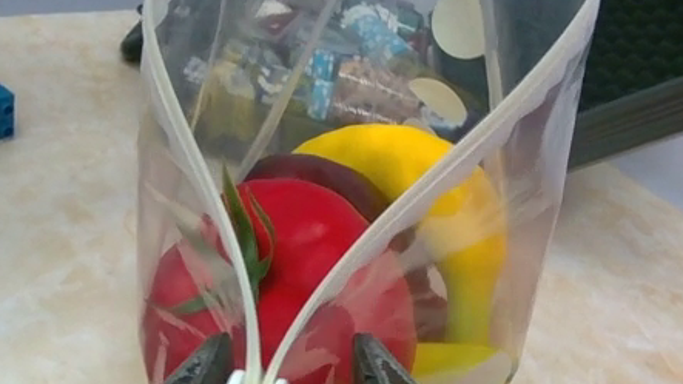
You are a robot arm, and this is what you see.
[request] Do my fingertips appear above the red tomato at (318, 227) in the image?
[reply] No.
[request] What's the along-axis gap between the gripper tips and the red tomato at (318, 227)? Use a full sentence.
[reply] In the gripper's forward direction, the gap from the tips to the red tomato at (318, 227) measures 45mm.
